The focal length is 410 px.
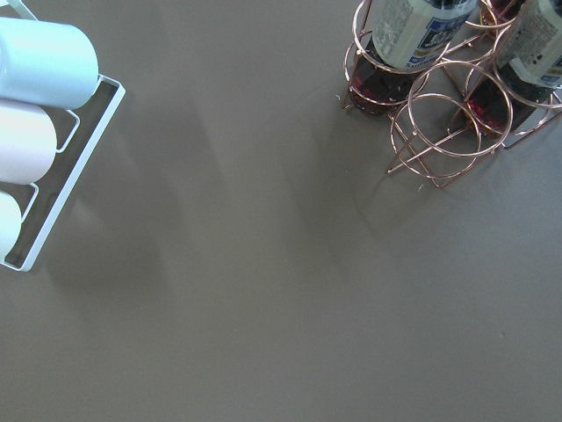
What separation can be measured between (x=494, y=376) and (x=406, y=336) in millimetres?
94

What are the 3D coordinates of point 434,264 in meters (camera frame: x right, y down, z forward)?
(0.160, 0.053, 0.427)

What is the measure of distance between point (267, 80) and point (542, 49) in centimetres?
27.2

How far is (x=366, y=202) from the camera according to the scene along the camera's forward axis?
0.442 meters

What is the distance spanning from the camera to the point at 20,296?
1.388 feet

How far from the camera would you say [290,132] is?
0.460 meters

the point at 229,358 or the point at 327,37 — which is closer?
the point at 229,358

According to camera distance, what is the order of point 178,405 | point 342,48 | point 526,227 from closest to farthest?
point 178,405 < point 526,227 < point 342,48

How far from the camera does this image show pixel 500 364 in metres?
0.405

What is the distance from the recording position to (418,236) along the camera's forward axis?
43.4 centimetres

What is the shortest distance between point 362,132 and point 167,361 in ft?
1.047

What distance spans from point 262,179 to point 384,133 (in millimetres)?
146

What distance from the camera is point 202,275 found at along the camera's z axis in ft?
1.400

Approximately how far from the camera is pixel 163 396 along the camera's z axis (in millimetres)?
402

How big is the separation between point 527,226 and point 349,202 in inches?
7.52

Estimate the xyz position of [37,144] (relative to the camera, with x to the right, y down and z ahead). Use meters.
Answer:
(-0.212, -0.059, 0.353)

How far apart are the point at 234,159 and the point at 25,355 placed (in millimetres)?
292

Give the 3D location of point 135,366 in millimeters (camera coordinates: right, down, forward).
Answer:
(-146, 153, 408)

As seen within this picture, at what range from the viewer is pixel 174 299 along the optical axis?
0.422 meters

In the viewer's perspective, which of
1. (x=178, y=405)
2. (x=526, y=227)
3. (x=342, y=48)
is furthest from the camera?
(x=342, y=48)

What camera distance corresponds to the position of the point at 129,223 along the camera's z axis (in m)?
0.439

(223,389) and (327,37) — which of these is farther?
(327,37)

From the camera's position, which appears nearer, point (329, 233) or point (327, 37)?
point (329, 233)
